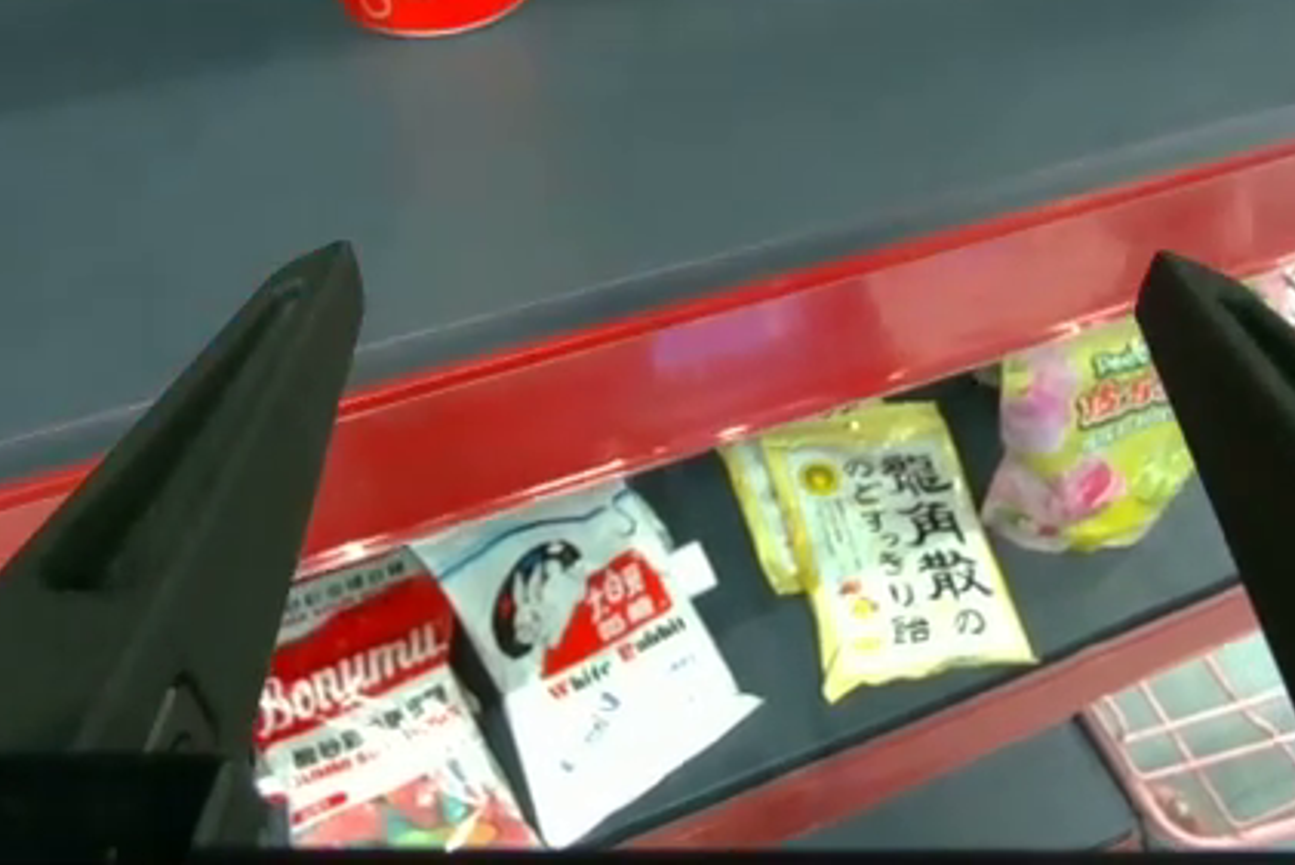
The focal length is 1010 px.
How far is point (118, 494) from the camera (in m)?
0.09
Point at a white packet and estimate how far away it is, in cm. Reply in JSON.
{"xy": [598, 647], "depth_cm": 57.4}
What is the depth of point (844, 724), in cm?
58.5
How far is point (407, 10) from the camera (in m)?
0.33
